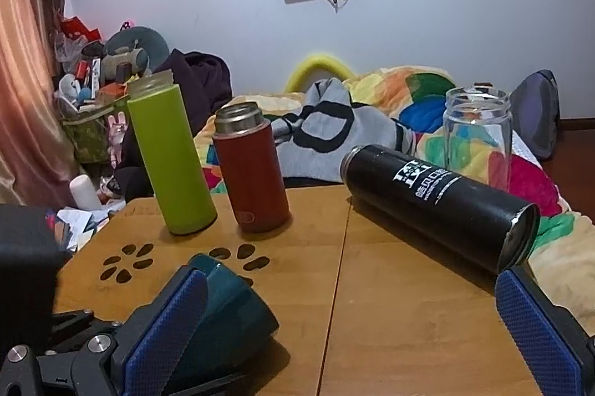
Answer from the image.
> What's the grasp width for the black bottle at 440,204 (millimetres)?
58 mm
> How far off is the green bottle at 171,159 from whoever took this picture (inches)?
12.9 in
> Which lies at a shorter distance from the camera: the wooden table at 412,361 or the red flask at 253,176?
The wooden table
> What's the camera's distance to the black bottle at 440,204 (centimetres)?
26.2 cm
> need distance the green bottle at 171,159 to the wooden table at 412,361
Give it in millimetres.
296 mm
